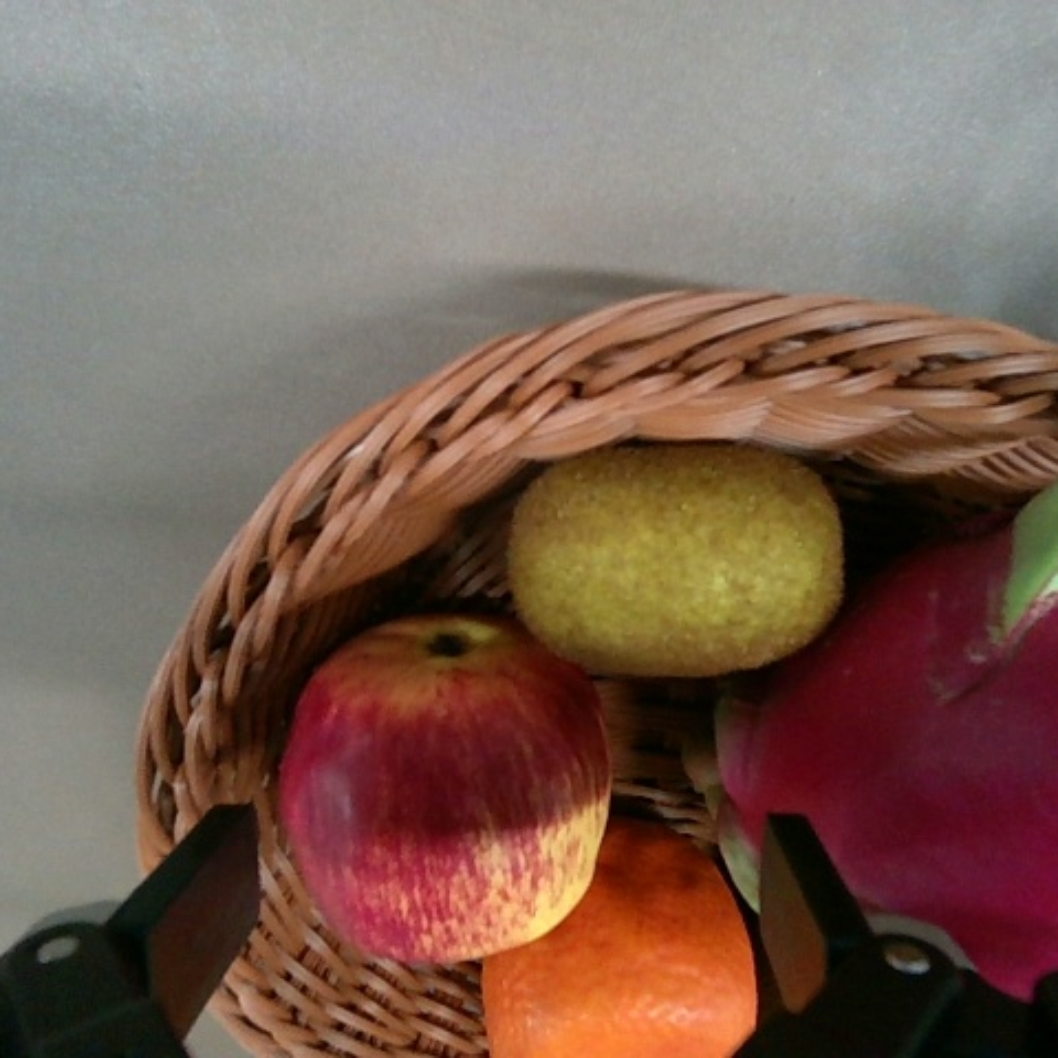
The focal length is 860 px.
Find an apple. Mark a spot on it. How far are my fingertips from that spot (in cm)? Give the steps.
Where the fingertips would meet: pixel (511, 861), depth ≈ 16.4 cm
Apple: pixel (448, 761), depth ≈ 15.9 cm
Ahead = object depth - fingertip depth = 15.9 - 16.4 = -0.5 cm
Right of the fingertips ≈ -1.1 cm
Down from the fingertips ≈ -2.1 cm
Distance = √(ahead² + right² + down²) = √((-0.5)² + (-1.1)² + (-2.1)²) = 2.4 cm
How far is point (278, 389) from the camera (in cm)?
20.5
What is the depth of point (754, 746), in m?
0.172
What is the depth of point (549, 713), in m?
0.169
